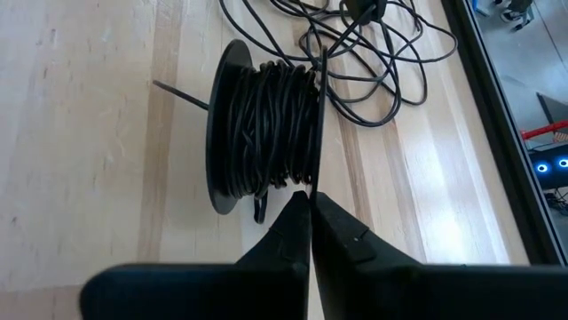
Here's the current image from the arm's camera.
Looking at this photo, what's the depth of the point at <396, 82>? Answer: About 9.4 inches
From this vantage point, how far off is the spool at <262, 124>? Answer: About 4.0 inches
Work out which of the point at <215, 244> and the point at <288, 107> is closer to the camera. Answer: The point at <288, 107>
